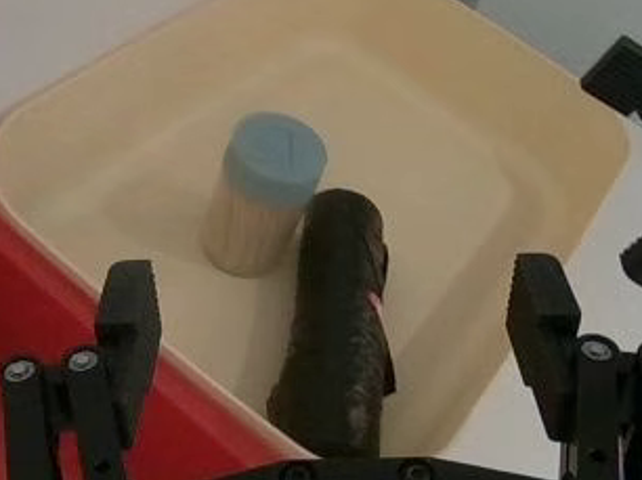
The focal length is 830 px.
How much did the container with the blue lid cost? Can't tell from the photo.
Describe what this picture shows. An open black gripper is over a cream bin that holds a blue-lidded container of what look like toothpicks and a dark, roughly cylindrical object.
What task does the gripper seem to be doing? Probably picking up or placing items in a bin.
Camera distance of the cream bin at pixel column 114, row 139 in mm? 474 mm
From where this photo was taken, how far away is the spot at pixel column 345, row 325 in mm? 433 mm
